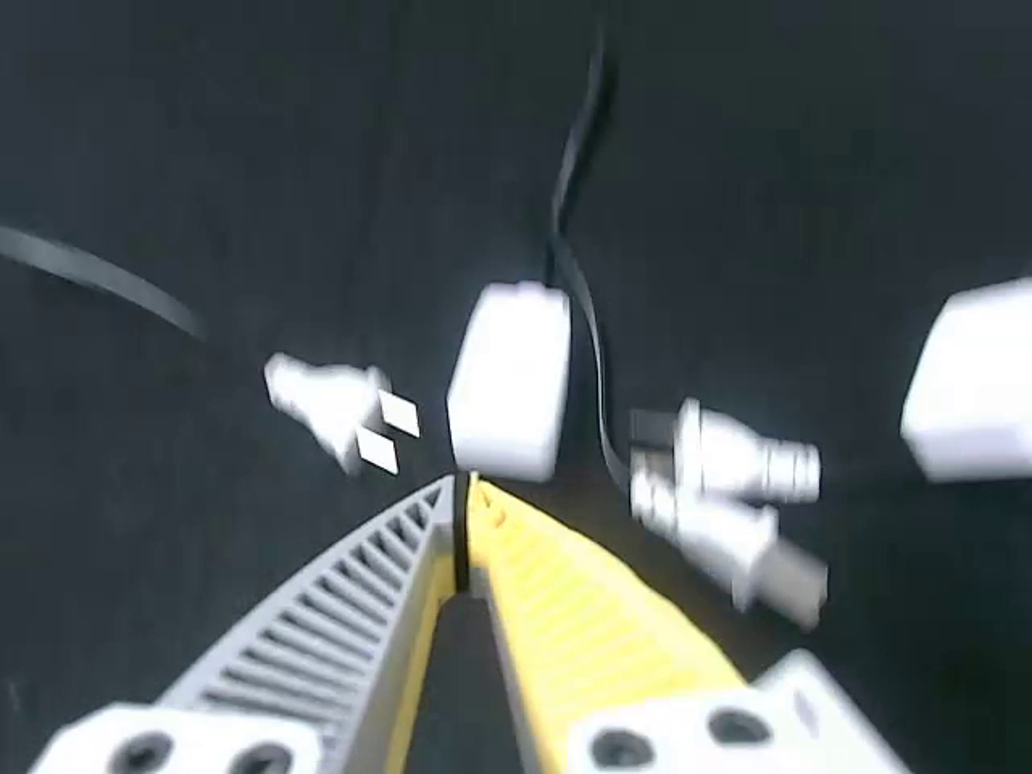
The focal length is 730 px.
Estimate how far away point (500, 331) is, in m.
0.211
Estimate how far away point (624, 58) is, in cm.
29.3
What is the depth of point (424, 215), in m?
0.261
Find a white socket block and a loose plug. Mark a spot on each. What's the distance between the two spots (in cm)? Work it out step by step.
White socket block: pixel (513, 382), depth ≈ 20.1 cm
Loose plug: pixel (331, 411), depth ≈ 21.3 cm
Gap in the image plane ≈ 5.3 cm
Depth gap = 21.3 - 20.1 = 1.2 cm
Total distance = sqrt(gap in the image plane^2 + depth gap^2) = sqrt(5.3^2 + 1.2^2) = 5.4 cm
